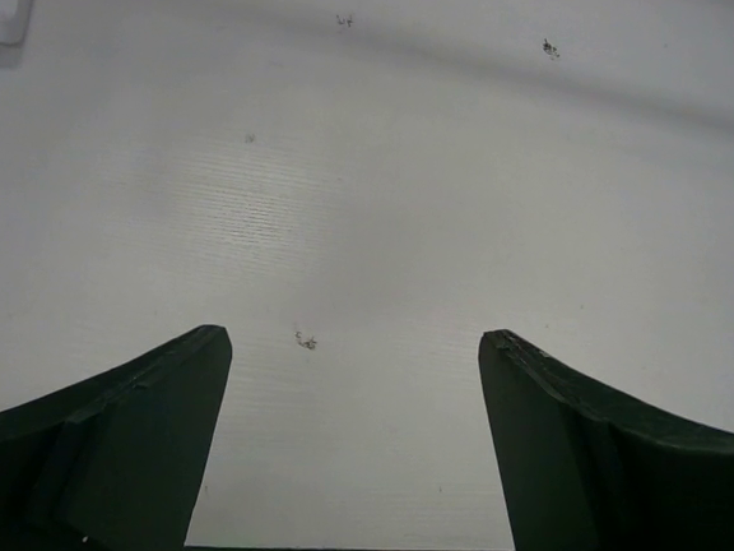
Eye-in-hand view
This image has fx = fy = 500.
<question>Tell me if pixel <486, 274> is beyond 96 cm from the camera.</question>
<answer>No.</answer>
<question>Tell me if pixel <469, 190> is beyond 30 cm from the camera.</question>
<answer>Yes.</answer>
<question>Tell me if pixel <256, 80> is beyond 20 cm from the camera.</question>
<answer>Yes.</answer>
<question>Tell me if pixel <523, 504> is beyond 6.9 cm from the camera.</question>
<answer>Yes.</answer>
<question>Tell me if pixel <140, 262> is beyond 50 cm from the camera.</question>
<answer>No.</answer>
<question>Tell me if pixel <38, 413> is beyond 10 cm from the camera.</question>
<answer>No.</answer>
